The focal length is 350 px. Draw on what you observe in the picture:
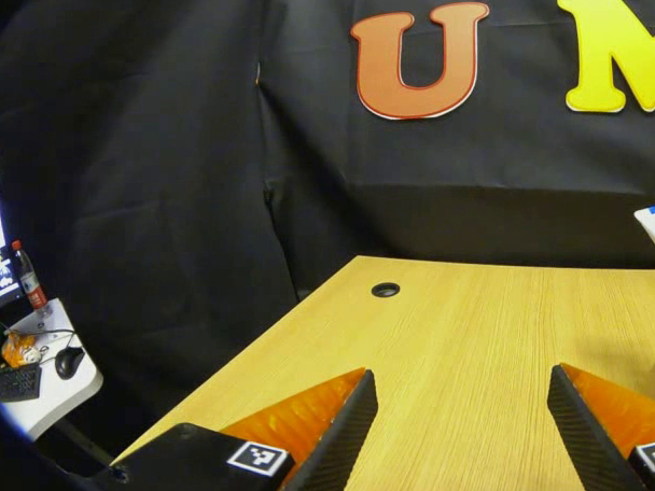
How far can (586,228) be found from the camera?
1.569 feet

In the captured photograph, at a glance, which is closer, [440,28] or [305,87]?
[440,28]

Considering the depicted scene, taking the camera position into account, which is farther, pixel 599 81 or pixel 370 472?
pixel 599 81

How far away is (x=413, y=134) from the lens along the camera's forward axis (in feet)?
2.017

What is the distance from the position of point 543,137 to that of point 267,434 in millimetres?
615

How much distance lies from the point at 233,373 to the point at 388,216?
450 mm

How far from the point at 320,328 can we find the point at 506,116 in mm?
515

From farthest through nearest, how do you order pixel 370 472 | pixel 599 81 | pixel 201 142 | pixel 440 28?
pixel 201 142
pixel 440 28
pixel 599 81
pixel 370 472

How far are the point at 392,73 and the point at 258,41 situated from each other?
357 millimetres

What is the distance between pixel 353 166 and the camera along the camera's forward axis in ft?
2.298

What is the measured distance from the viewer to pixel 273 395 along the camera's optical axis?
1.274 ft

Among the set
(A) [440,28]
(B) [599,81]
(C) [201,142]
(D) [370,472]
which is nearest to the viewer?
(D) [370,472]

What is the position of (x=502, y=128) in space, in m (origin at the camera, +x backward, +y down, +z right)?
(-0.519, -0.241, 0.295)

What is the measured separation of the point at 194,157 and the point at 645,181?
0.871 metres

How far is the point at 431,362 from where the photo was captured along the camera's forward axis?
39.3 cm

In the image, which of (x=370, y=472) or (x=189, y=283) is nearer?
(x=370, y=472)

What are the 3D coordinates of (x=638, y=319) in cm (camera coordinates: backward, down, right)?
(-32.8, 13.2, 42.2)

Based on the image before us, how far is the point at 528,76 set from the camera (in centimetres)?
46.5

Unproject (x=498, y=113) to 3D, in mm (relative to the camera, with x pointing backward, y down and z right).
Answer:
(-516, -273, 286)

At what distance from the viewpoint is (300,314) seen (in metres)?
0.558

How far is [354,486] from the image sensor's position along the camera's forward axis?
24.9cm

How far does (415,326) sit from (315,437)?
398 mm

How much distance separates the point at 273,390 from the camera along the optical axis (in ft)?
1.300
